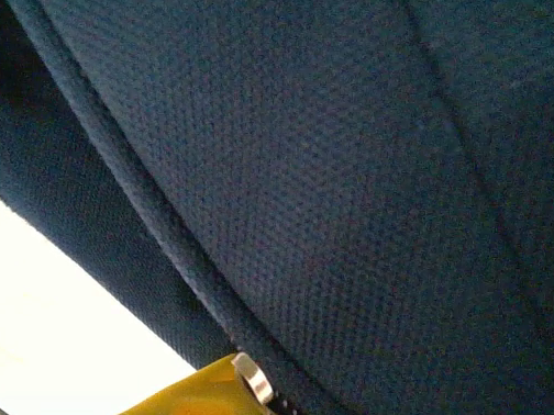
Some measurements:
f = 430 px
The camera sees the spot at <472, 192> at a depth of 6 cm.
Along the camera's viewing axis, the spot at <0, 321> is 23 cm out.
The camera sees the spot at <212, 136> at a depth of 6 cm.
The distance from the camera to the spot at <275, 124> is 6 cm.
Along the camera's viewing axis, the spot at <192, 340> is 12 cm out.
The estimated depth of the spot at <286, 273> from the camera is 6 cm.
